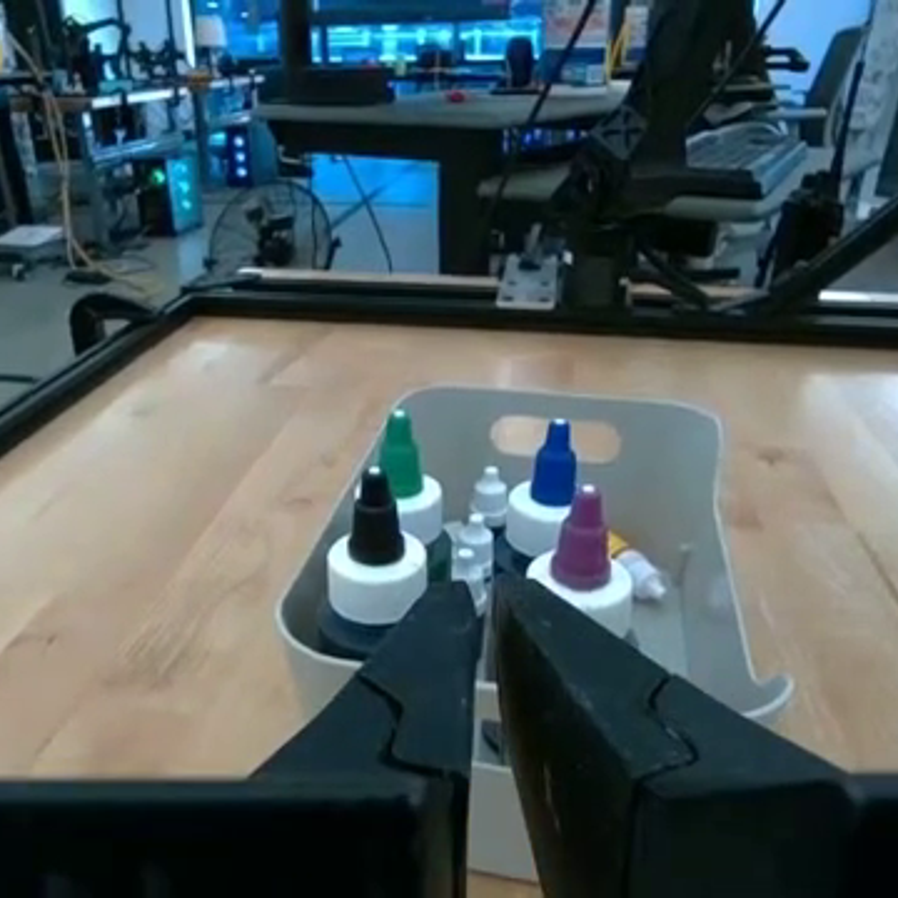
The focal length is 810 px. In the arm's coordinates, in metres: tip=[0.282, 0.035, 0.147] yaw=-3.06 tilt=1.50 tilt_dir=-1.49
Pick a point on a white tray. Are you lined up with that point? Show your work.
White tray: pixel (689, 450)
Where the gripper would land, going straight down: below the picture
Offset right in the picture ≈ 0.118 m
Offset up in the picture ≈ 0.236 m
Picture right, in the arm's axes = (cos(yaw), sin(yaw)) = (cos(-3.06), sin(-3.06)) = (-0.997, -0.082)
Picture up, in the arm's axes = (-sin(yaw), cos(yaw)) = (0.082, -0.997)
Move = offset right · picture right + offset up · picture up = 0.118 · (-0.997, -0.082) + 0.236 · (0.082, -0.997) = (-0.098, -0.245) m
Target = tip + move = (0.282, 0.035) + (-0.098, -0.245) = (0.184, -0.210) m
Distance to move = √((-0.098)² + (-0.245)²) = 0.264 m
Lined up (within 0.02 m)? 0.264 ≥ 0.02, so no
